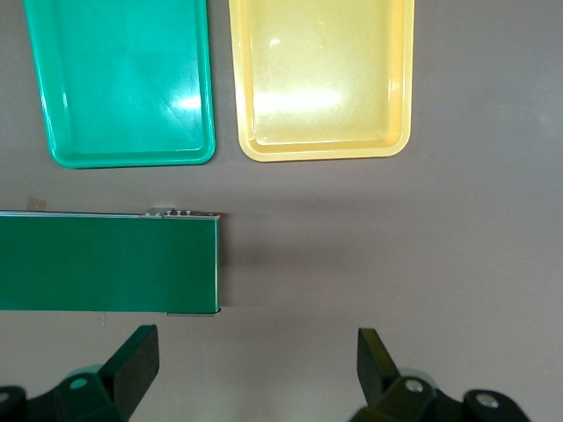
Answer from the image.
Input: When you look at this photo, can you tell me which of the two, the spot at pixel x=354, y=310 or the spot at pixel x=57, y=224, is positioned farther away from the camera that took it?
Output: The spot at pixel x=354, y=310
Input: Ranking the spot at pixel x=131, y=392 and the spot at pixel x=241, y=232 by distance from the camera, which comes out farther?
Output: The spot at pixel x=241, y=232
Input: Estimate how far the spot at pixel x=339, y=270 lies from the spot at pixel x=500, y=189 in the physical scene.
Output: About 0.303 m
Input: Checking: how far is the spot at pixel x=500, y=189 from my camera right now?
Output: About 0.571 m
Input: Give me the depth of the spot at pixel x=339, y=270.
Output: About 0.591 m
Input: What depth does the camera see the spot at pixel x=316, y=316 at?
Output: About 0.608 m
